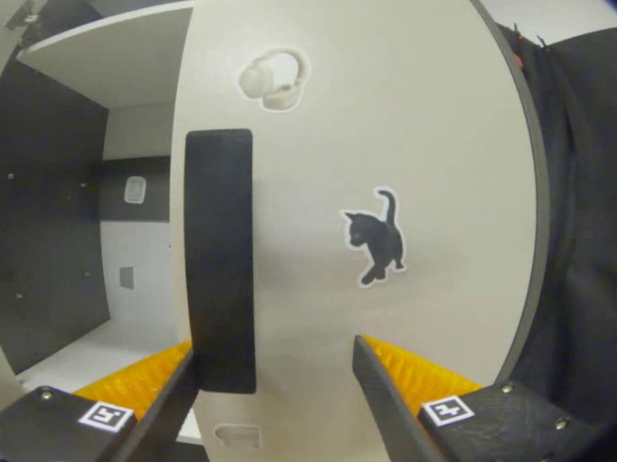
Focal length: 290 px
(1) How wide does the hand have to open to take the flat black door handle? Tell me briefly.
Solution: Looks like 30 mm.
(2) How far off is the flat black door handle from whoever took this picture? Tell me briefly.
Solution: Somewhere near 121 mm.
